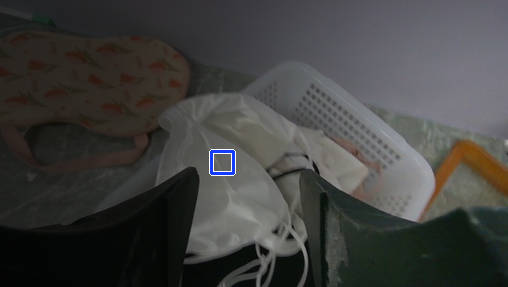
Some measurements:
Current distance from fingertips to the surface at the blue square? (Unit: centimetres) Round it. 12
